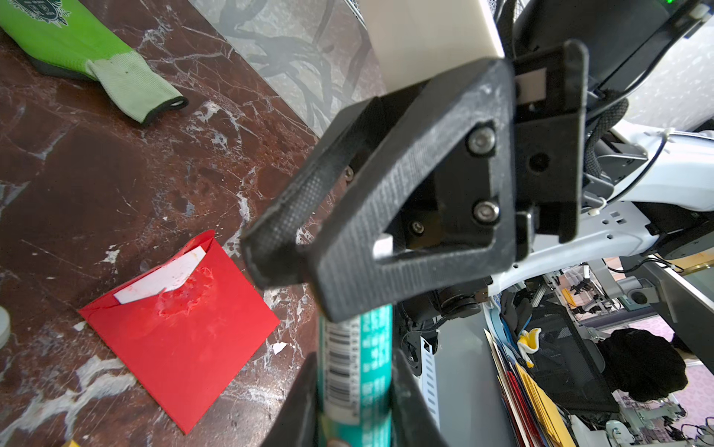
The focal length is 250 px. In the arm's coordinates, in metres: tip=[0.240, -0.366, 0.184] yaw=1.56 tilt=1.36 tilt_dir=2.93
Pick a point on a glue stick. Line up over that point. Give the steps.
Glue stick: pixel (355, 363)
Going straight down, the gripper lands at: (195, 431)
Error right in the picture ≈ -0.023 m, ignoring height (the point only appears right of the landing spot because of the viewpoint)
Error up in the picture ≈ -0.012 m, ignoring height (the point only appears above the landing spot because of the viewpoint)
Picture right, in the arm's axes = (cos(yaw), sin(yaw)) = (cos(1.56), sin(1.56)) = (0.011, 1.000)
Picture up, in the arm's axes = (-sin(yaw), cos(yaw)) = (-1.000, 0.011)
Move = error right × picture right + error up × picture up = -0.023 × (0.011, 1.000) + (-0.012) × (-1.000, 0.011) = (0.012, -0.023) m
Goal = tip + move = (0.240, -0.366) + (0.012, -0.023) = (0.252, -0.389) m
Length of the move = √(0.012² + (-0.023)²) = 0.026 m
Lined up already (within 0.02 m)? 0.026 ≥ 0.02, so no
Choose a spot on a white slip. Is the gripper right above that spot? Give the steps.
White slip: pixel (160, 280)
Going straight down, the gripper lands at: (195, 431)
Error right in the picture ≈ -0.069 m
Error up in the picture ≈ 0.086 m
Picture right, in the arm's axes = (cos(yaw), sin(yaw)) = (cos(1.56), sin(1.56)) = (0.011, 1.000)
Picture up, in the arm's axes = (-sin(yaw), cos(yaw)) = (-1.000, 0.011)
Move = error right × picture right + error up × picture up = -0.069 × (0.011, 1.000) + 0.086 × (-1.000, 0.011) = (-0.087, -0.068) m
Goal = tip + move = (0.240, -0.366) + (-0.087, -0.068) = (0.153, -0.434) m
Length of the move = √((-0.087)² + (-0.068)²) = 0.110 m
Lined up (within 0.02 m)? 0.110 ≥ 0.02, so no
